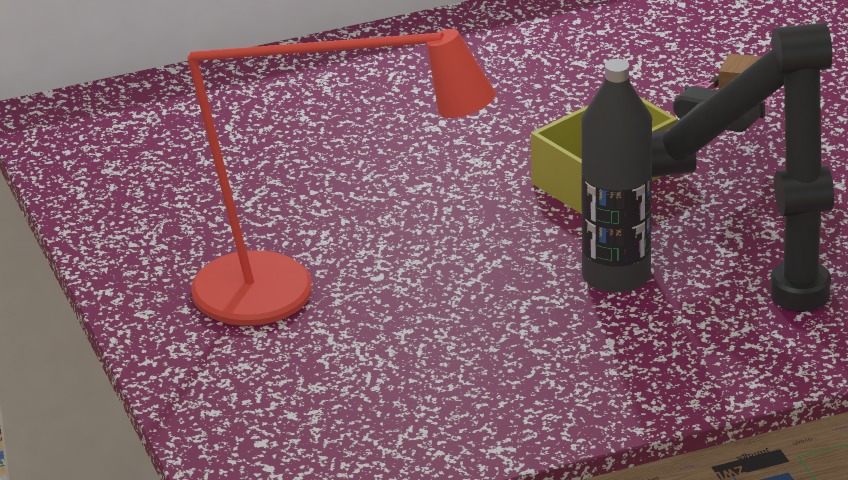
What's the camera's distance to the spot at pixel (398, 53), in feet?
16.9 feet
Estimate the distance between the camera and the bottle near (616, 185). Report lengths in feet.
15.0 feet
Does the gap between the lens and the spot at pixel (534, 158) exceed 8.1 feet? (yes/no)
yes
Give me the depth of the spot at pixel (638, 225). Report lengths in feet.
15.1 feet
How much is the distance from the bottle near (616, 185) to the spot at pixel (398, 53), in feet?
2.2 feet
